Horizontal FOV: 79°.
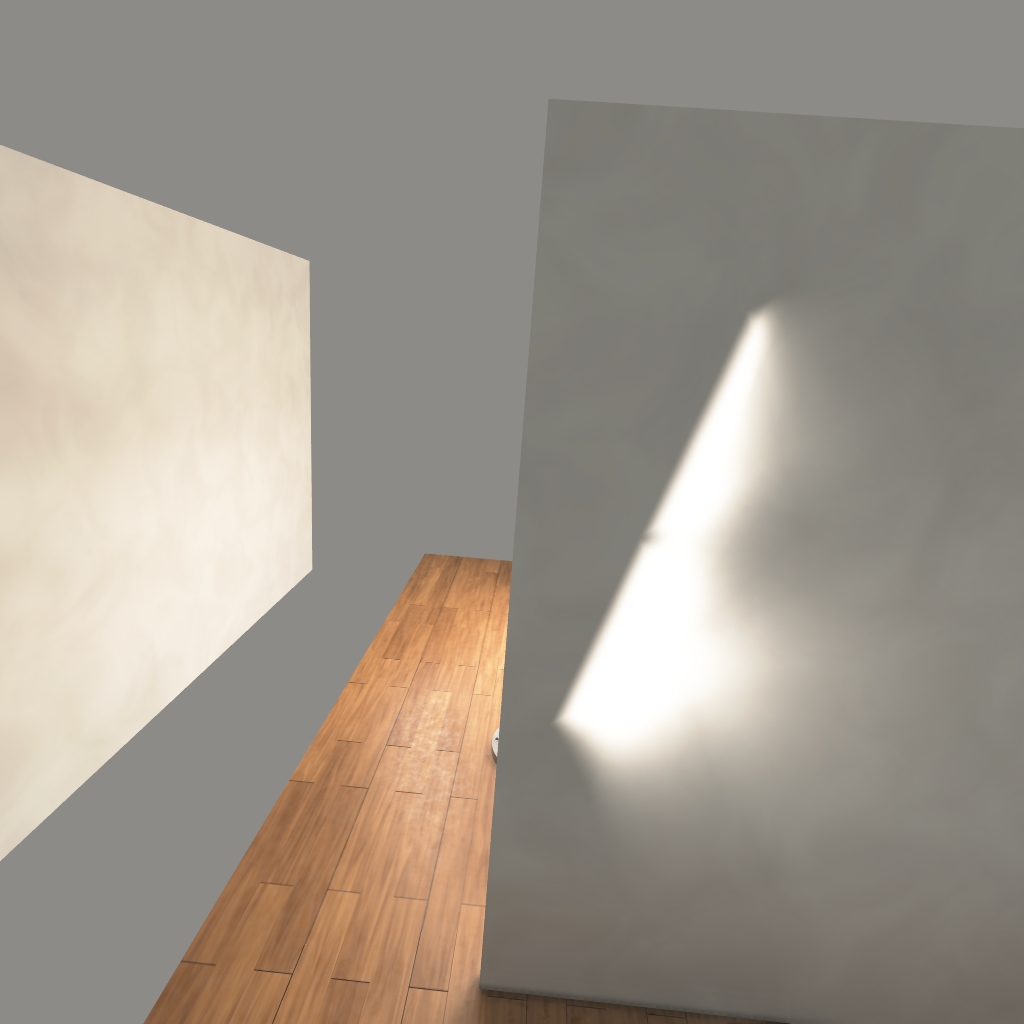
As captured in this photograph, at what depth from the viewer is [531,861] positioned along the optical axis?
191.4cm

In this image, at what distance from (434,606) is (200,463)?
211.4cm

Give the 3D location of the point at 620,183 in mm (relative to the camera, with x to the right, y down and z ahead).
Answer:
(249, -755, 1424)

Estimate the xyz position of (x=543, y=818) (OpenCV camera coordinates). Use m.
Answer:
(0.095, 0.926, 1.872)

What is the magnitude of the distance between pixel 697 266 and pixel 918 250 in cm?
50.0

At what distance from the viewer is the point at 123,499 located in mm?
2931

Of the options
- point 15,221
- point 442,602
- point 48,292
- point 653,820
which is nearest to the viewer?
point 653,820

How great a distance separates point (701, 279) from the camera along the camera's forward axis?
146.7 cm

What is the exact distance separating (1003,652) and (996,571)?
0.237m

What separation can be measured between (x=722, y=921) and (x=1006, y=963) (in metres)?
0.879

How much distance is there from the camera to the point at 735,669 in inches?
67.49

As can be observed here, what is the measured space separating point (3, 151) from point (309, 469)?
3.273m

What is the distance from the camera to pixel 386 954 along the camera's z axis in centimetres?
214.4

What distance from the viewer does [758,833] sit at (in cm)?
184.4

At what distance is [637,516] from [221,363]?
10.096ft

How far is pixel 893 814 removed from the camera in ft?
5.914

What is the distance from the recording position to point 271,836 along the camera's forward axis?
2.606 metres

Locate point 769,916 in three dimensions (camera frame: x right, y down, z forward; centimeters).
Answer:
(79.7, 125.1, 191.7)

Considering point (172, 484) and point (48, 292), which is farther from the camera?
point (172, 484)

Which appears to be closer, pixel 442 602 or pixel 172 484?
pixel 172 484

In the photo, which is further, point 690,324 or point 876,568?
point 876,568

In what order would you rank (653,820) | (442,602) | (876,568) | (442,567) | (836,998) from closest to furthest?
(876,568) < (653,820) < (836,998) < (442,602) < (442,567)

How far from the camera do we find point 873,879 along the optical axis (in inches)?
73.33
